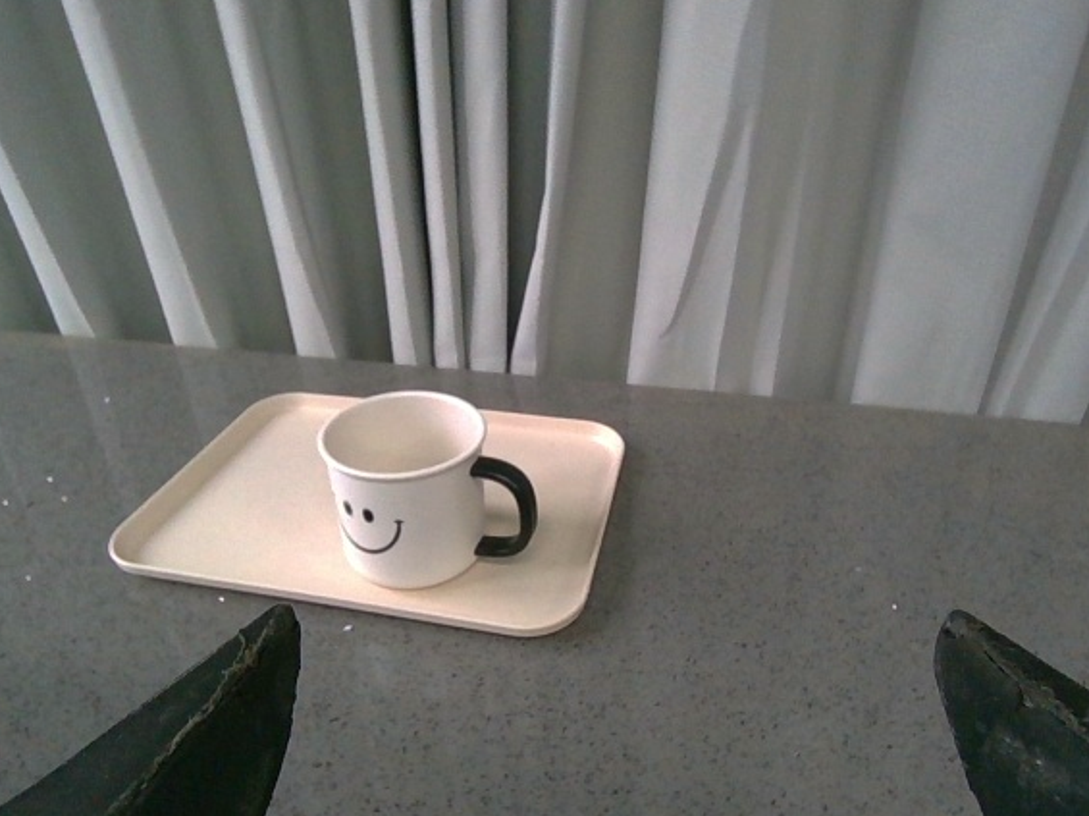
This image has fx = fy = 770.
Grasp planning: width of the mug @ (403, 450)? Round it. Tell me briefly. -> About 10 cm, judging by the image.
